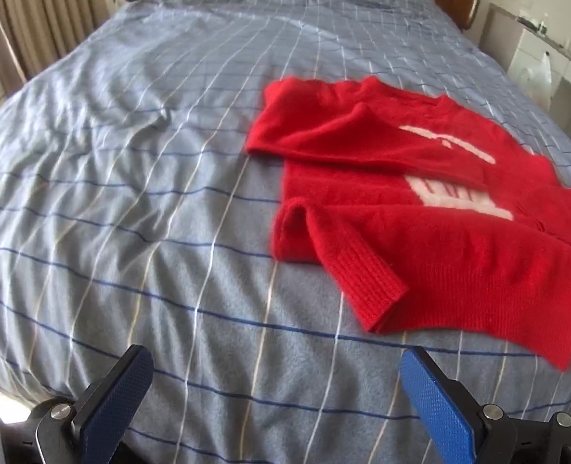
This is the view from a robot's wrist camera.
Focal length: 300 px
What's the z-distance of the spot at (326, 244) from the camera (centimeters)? It's 19.5 centimeters away.
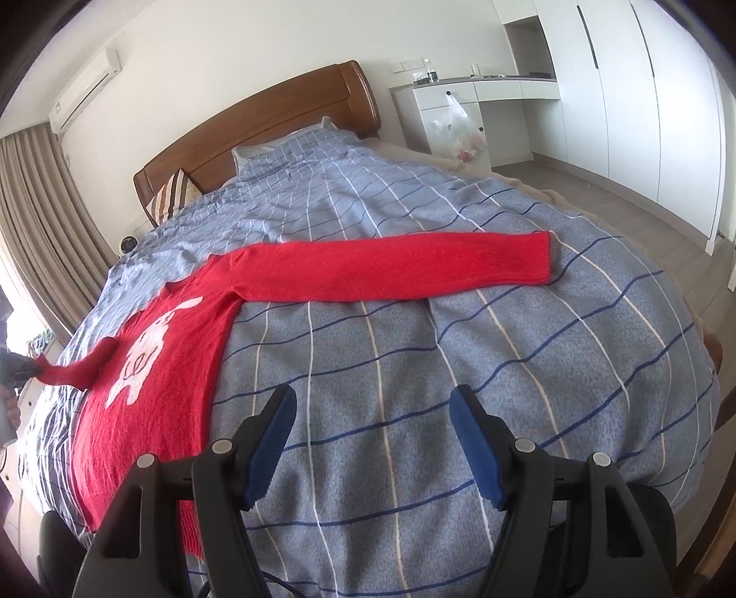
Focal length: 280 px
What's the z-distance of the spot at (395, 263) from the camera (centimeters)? It's 26.0 centimeters away.
